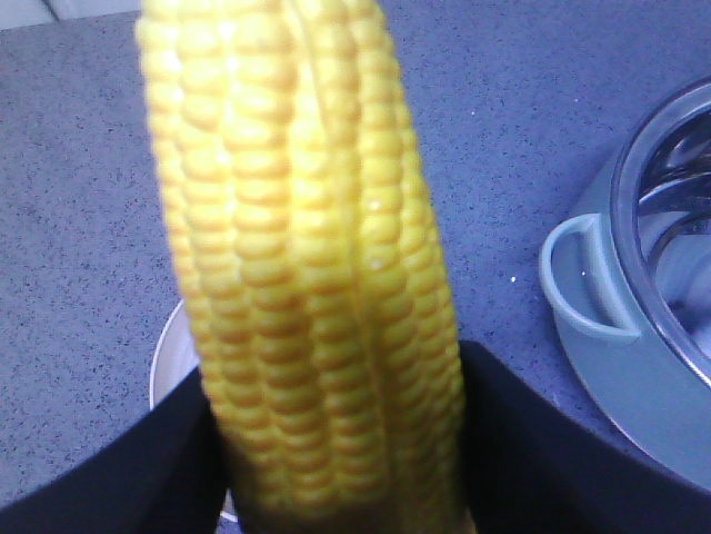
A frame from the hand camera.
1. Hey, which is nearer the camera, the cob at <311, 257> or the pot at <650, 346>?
the cob
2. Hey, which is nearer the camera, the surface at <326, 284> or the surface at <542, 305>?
the surface at <326, 284>
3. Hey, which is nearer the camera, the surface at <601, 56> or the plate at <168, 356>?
the plate at <168, 356>
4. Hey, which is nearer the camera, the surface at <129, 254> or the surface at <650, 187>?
the surface at <650, 187>
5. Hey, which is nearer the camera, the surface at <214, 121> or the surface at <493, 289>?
the surface at <214, 121>
